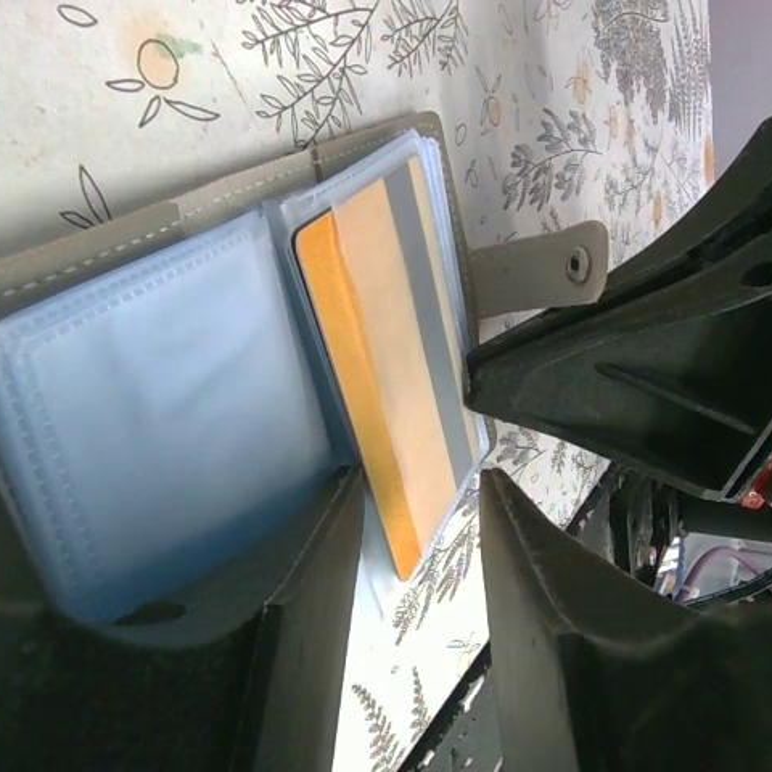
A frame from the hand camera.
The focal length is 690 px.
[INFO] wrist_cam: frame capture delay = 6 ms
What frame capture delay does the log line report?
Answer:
The log line reports a frame capture delay of 6 ms.
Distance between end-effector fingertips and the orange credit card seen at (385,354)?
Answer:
1.1 inches
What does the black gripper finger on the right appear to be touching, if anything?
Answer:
It appears to be touching the edge of the open card holder, by the sleeve with the card.
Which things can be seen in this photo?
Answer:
An open card holder with clear plastic sleeves, an orange and beige card with a grey stripe, a plant-patterned surface and black gripper parts.
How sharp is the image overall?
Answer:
Somewhat soft, with blurry areas
